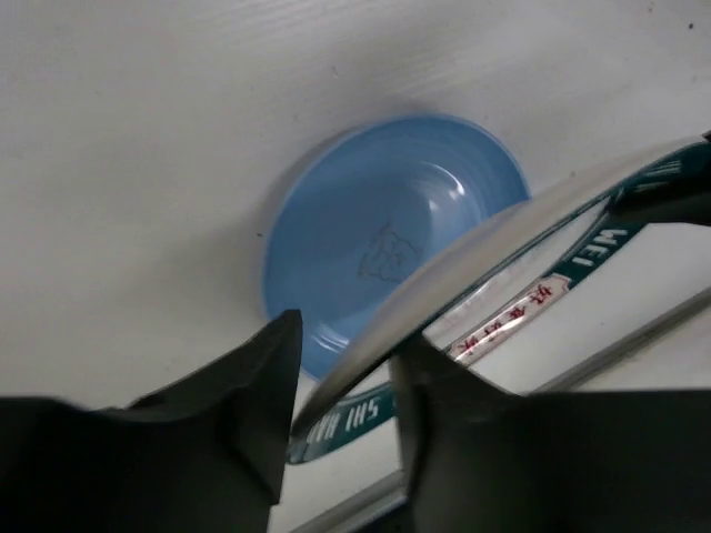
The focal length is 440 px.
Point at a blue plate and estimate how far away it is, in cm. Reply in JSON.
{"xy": [401, 188], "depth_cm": 28.4}
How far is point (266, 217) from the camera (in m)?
0.265
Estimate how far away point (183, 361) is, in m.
0.283
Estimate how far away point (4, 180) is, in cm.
21.0
